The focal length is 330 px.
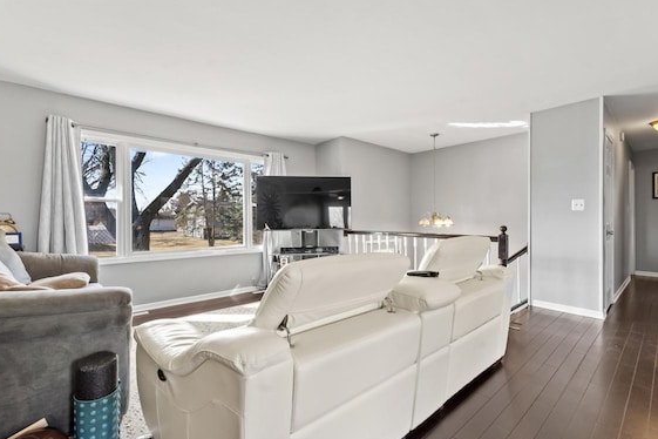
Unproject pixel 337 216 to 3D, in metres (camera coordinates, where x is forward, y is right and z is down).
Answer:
(5.27, 0.14, -0.04)

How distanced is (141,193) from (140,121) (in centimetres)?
87

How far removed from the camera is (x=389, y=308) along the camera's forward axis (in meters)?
1.56

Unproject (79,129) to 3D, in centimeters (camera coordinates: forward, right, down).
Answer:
(378, -270, -97)

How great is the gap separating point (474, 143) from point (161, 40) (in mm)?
5058

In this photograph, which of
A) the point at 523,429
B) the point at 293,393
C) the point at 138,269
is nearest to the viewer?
the point at 293,393

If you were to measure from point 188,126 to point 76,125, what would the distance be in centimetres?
120

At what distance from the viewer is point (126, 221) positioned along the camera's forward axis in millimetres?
4148

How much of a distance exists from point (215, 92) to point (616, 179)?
5096 mm

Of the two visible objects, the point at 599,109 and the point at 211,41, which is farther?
the point at 599,109

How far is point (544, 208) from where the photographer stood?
3.92m

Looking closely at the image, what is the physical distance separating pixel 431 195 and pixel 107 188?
17.2ft

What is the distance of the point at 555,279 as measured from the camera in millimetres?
3813

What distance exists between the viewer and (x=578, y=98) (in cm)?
356

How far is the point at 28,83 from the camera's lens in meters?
3.43

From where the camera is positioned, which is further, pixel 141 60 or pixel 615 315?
pixel 615 315

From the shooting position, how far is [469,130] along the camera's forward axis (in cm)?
515

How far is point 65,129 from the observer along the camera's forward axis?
12.0ft

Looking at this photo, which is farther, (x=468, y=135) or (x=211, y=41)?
(x=468, y=135)

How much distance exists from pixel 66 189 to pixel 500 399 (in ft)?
14.2

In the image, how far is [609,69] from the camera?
9.48ft

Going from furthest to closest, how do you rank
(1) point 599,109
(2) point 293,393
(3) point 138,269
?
(3) point 138,269, (1) point 599,109, (2) point 293,393

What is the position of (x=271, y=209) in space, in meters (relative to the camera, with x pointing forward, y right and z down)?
(4.98, -0.83, -0.14)
